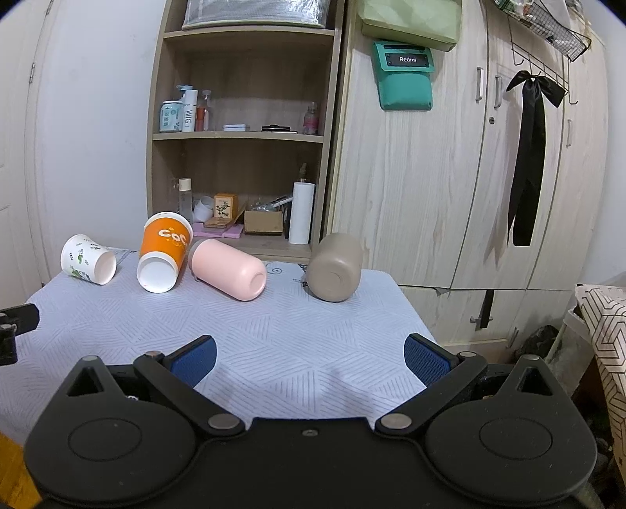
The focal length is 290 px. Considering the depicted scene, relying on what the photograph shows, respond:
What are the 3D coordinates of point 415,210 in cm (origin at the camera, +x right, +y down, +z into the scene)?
(27.1, -15.5, 69.2)

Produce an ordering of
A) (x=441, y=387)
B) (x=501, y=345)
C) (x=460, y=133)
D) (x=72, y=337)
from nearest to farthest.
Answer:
(x=441, y=387), (x=72, y=337), (x=460, y=133), (x=501, y=345)

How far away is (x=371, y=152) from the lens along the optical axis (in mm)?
630

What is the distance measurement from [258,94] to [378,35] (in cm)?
48.8

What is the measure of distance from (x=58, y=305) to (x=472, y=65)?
0.999 m

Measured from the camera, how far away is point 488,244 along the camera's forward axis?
74.2cm

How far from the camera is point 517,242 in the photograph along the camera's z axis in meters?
0.638

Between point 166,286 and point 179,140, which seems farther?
point 179,140

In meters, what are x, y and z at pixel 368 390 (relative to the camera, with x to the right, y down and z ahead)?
(0.057, 0.114, 0.258)

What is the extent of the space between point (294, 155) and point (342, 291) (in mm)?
691

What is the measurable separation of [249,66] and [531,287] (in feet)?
4.139

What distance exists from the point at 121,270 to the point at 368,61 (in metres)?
0.670

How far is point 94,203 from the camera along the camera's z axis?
101.4 centimetres

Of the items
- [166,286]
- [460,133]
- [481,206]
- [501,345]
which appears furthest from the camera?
[501,345]

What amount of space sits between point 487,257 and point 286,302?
0.680 metres

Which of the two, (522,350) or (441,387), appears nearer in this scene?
(441,387)

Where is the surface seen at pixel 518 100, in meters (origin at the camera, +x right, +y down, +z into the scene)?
(0.596, -0.487, 0.557)

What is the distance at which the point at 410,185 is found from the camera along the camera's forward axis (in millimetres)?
665

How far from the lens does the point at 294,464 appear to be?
1.78 inches

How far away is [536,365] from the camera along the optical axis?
68mm

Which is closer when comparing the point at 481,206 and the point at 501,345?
the point at 481,206

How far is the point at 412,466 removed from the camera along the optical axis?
4.3 centimetres

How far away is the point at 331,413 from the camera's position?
0.229 metres
